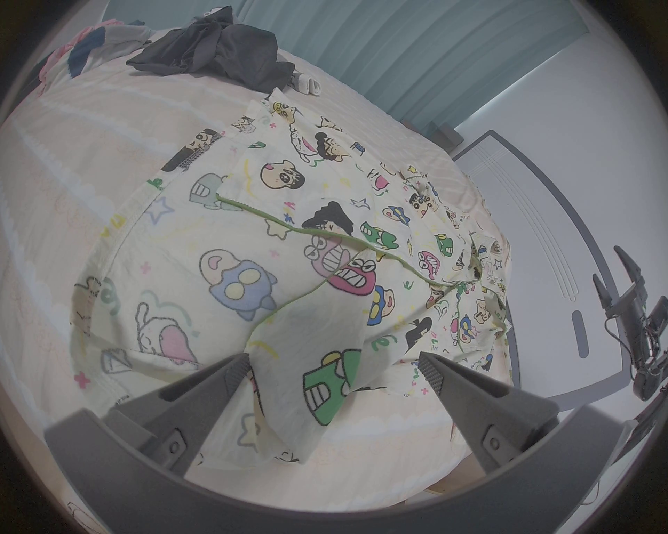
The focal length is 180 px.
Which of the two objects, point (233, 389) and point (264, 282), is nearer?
point (233, 389)

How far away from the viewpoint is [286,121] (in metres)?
0.193

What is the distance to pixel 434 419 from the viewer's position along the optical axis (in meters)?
0.145

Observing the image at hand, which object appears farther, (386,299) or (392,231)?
(392,231)

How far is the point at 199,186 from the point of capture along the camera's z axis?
4.55 inches

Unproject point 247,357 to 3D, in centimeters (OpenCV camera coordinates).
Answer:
(-5.0, 5.3, 9.3)

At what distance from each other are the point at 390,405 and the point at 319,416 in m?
0.077

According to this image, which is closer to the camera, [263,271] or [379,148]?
[263,271]

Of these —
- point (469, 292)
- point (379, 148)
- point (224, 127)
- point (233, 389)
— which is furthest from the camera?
point (379, 148)

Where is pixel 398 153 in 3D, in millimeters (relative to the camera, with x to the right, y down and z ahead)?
(186, -323, 446)

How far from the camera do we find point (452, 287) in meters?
0.245

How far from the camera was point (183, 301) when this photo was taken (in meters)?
0.087

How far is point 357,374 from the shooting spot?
0.112m

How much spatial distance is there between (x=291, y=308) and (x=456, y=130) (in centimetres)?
174.2

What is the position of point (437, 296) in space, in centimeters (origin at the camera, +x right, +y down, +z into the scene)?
(13.9, 4.0, 21.9)

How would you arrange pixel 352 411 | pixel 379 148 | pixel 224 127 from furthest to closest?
1. pixel 379 148
2. pixel 224 127
3. pixel 352 411

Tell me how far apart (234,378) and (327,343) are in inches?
2.29

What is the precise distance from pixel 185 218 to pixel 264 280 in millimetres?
74

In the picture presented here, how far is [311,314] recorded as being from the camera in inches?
4.68

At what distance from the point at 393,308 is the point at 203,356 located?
158 mm

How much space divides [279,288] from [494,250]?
1.608 ft

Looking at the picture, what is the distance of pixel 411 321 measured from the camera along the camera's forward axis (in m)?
0.161

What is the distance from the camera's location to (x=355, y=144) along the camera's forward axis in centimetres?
25.2
